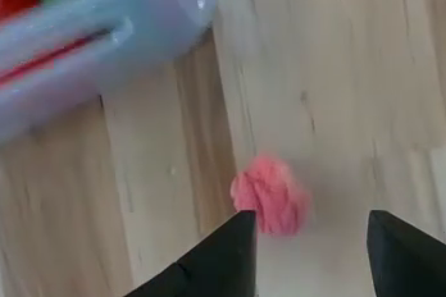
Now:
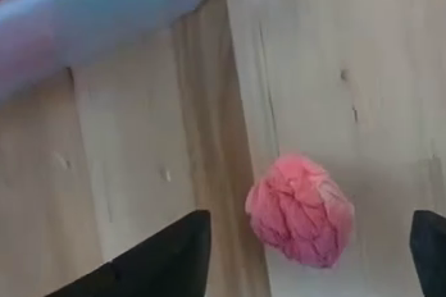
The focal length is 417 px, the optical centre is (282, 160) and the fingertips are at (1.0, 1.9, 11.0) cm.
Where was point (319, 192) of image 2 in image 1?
[283, 179]
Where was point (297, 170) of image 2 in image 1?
[267, 164]
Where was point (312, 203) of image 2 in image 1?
[278, 187]
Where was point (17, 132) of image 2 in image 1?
[61, 142]
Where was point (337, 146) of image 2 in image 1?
[298, 148]
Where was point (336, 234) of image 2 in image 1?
[296, 212]
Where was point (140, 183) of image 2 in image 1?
[152, 179]
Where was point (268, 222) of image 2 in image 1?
[246, 202]
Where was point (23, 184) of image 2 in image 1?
[66, 183]
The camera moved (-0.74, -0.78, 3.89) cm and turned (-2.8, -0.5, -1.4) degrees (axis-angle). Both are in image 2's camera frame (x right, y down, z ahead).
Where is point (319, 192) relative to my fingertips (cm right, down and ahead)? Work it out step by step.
Match in image 1: (283, 179)
Lens distortion: small
Corrected for the turn = (283, 179) rotated by (2.8, 0.5, 1.4) degrees = (286, 159)
Disparity in x = 286 - 319 = -33 px
Pixels from centre = 286 - 282 = 4 px
Depth = (focal length * move right - pixels from centre * move ahead) / disparity = (417 * (-0.74) - 4 * 3.89) / (-33) = (-308.58 - 15.56) / (-33) = -324.14 / (-33) = 9.8 cm
Right of the camera = (x - centre x) * depth / focal length = (319 - 282) * 9.8 / 417 = 0.9 cm
Down from the camera = (y - centre y) * depth / focal length = (192 - 160) * 9.8 / 417 = 0.8 cm
Offset = (right, down, depth) - fingertips = (0.9, 0.8, 9.8) - (1.0, 1.9, 11.0) = (-0.1, -1.1, -1.2) cm
Between the fingers? maybe
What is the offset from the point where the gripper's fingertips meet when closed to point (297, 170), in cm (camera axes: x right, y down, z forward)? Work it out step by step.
Match in image 1: (267, 164)
Lens distortion: small
Corrected for the turn = (267, 164) rotated by (2.8, 0.5, 1.4) degrees = (271, 143)
Disparity in y = 143 - 170 = -27 px
Pixels from centre = 143 - 160 = -17 px
Depth = (focal length * move down - pixels from centre * move ahead) / disparity = (417 * (-0.78) - (-17) * 3.89) / (-27) = (-325.26 - (-66.13)) / (-27) = -259.13 / (-27) = 9.6 cm
Right of the camera = (x - centre x) * depth / focal length = (297 - 282) * 9.6 / 417 = 0.3 cm
Down from the camera = (y - centre y) * depth / focal length = (170 - 160) * 9.6 / 417 = 0.2 cm
Offset = (right, down, depth) - fingertips = (0.3, 0.2, 9.6) - (1.0, 1.9, 11.0) = (-0.7, -1.7, -1.4) cm
Between the fingers? no
